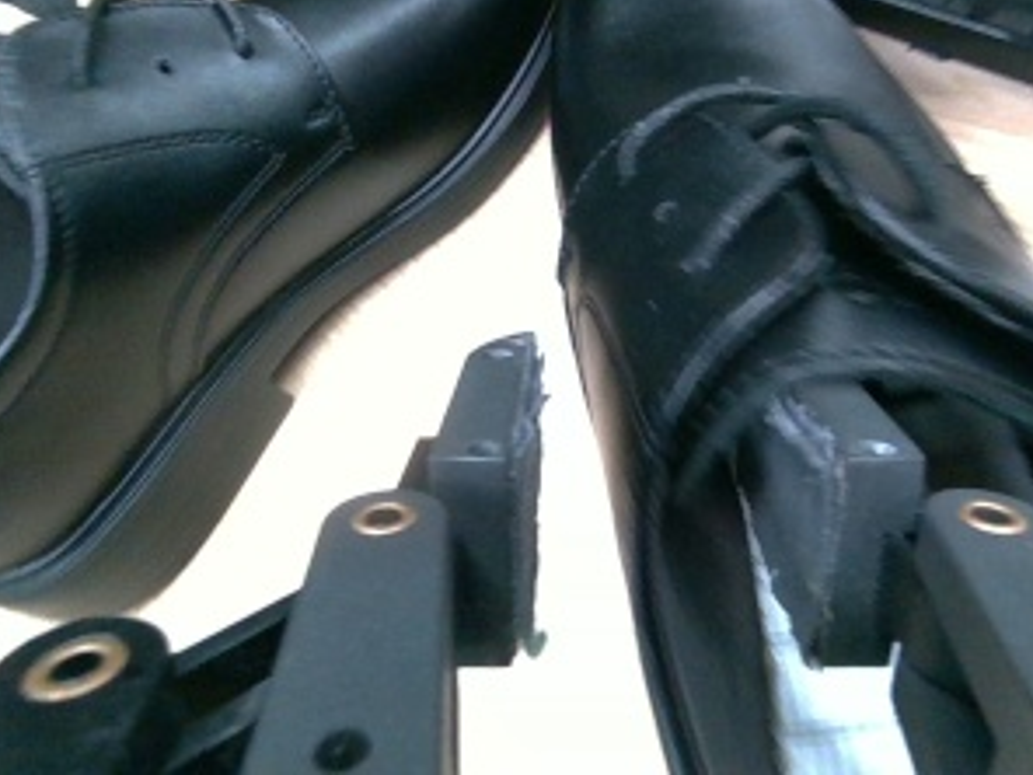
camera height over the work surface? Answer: 187 millimetres
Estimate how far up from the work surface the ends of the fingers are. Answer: 82 millimetres
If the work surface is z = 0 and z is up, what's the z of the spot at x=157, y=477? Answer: 30 millimetres
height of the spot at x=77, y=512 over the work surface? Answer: 40 millimetres
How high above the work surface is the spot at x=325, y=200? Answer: 46 millimetres
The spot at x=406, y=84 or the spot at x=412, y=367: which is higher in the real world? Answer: the spot at x=406, y=84
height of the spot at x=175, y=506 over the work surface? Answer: 19 millimetres
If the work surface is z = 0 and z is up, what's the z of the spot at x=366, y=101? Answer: 56 millimetres
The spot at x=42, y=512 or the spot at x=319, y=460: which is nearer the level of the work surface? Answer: the spot at x=319, y=460
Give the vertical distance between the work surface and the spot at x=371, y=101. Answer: 55 millimetres
